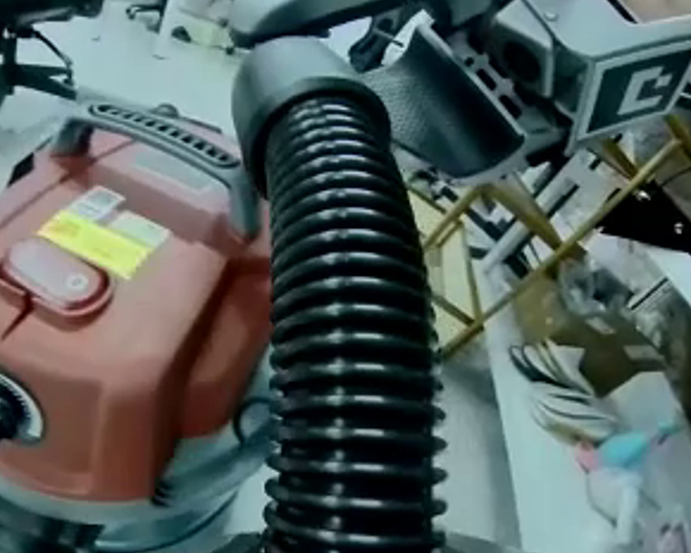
[request] Tell me the distance between the camera and the black ribbed vacuum hose located at (339, 373).
1: 1.9 inches
2: 1.3 inches
3: 2.9 inches
[reply] 3
[request] how far away is the black ribbed vacuum hose located at (339, 373) from the surface at (341, 411)
[reply] 0.3 inches.
[request] Quick one: depth of the surface at (265, 387)?
1: 9.6 inches
2: 16.8 inches
[reply] 1
[request] Ranking the surface at (120, 382) and the surface at (341, 411) by distance from the camera, which comes out farther?
1: the surface at (120, 382)
2: the surface at (341, 411)
[reply] 1
[request] Say the depth of the surface at (125, 377).
1: 5.5 inches
2: 3.9 inches
[reply] 1
[request] Is the surface at (558, 511) or the surface at (5, 465) the nearer one?
1: the surface at (558, 511)
2: the surface at (5, 465)
[reply] 2
